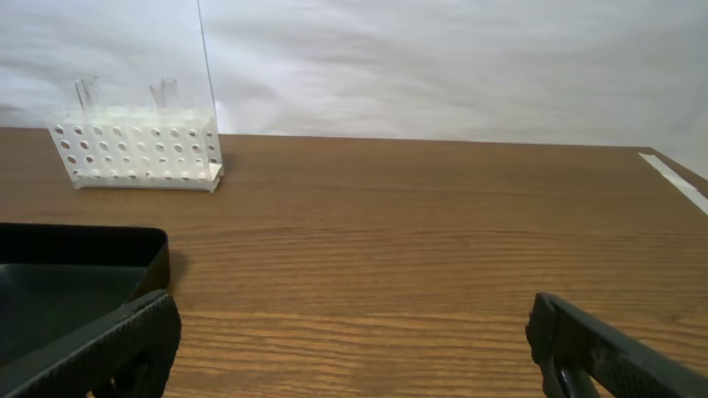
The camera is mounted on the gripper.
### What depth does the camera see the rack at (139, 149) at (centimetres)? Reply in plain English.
The scene depth at the rack at (139, 149) is 43.0 centimeters.

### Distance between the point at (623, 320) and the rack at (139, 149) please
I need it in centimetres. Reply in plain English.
The 3D distance between the point at (623, 320) and the rack at (139, 149) comes to 52.9 centimeters.

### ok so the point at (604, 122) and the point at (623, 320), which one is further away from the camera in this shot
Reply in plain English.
Out of the point at (604, 122) and the point at (623, 320), the one further from the camera is the point at (604, 122).

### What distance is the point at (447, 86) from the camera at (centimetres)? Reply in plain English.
The depth of the point at (447, 86) is 58.6 centimeters.

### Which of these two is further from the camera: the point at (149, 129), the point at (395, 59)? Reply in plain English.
Between the point at (149, 129) and the point at (395, 59), the greater distance from the camera belongs to the point at (395, 59).

